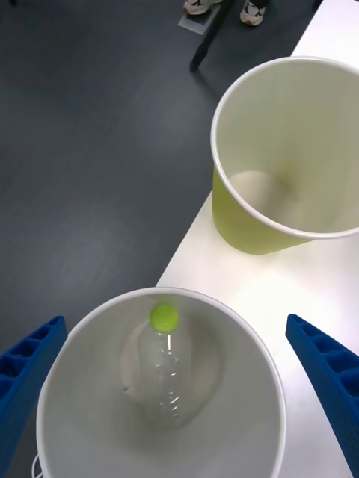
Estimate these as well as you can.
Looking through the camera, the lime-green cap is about 31.6 cm away.
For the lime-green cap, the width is 3.1 cm.
